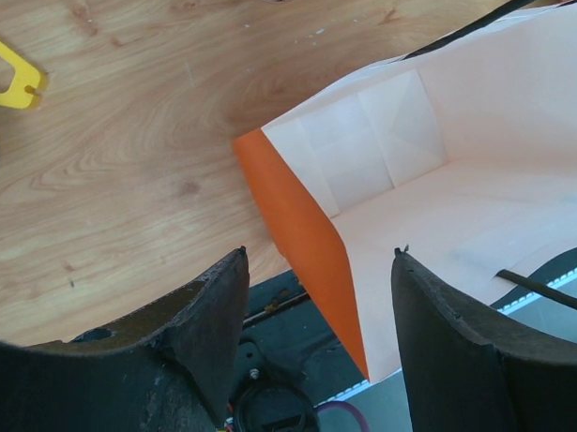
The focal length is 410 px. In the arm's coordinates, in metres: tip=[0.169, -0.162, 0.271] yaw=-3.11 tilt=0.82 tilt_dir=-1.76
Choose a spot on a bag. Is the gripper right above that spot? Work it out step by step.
Bag: pixel (475, 153)
Where the gripper would land: (259, 202)
Offset right in the image ≈ 0.203 m
Offset up in the image ≈ 0.051 m
Image right, in the arm's axes = (cos(yaw), sin(yaw)) = (cos(-3.11), sin(-3.11)) = (-1.000, -0.032)
Image up, in the arm's axes = (-sin(yaw), cos(yaw)) = (0.032, -1.000)
Move = offset right · image right + offset up · image up = 0.203 · (-1.000, -0.032) + 0.051 · (0.032, -1.000) = (-0.201, -0.057) m
Target = tip + move = (0.169, -0.162) + (-0.201, -0.057) = (-0.032, -0.219) m
Distance to move = √((-0.201)² + (-0.057)²) = 0.209 m
Lined up (within 0.02 m)? 0.209 ≥ 0.02, so no
